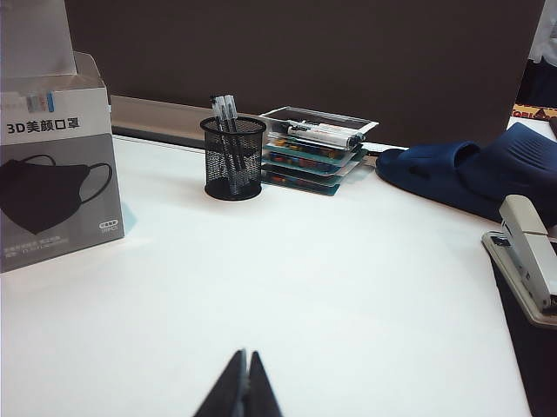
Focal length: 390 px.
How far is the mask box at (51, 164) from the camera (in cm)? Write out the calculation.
True span ≈ 17.8 cm
Edge pixels: (41, 76), (62, 254)
Span in pixels = √((62 - 41)² + (254 - 76)²) = 179 px
Distance = focal length · true span / span in pixels = 390 · 17.8 / 179 = 38.8 cm
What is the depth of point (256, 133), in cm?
53.3
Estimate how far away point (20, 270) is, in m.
0.389
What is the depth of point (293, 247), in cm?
45.5
